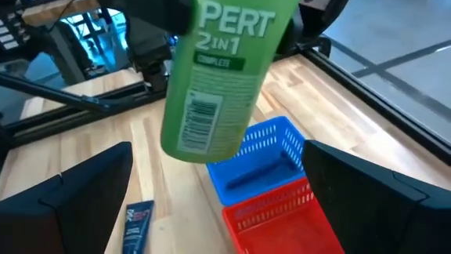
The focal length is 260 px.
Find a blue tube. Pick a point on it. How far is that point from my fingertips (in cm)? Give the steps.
Where the fingertips would meet: at (223, 156), depth ~ 10.9 cm
Blue tube: at (135, 226), depth ~ 37.3 cm
Forward = object depth - fingertip depth = 37.3 - 10.9 = 26.4 cm
Right of the fingertips ~ -10.3 cm
Down from the fingertips ~ 14.9 cm
Straight-line distance = sqrt(forward**2 + right**2 + down**2) = sqrt(26.4**2 + (-10.3)**2 + 14.9**2) = 32.0 cm
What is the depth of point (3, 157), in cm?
54.5
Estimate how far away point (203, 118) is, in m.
0.09
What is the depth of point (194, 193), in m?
0.41
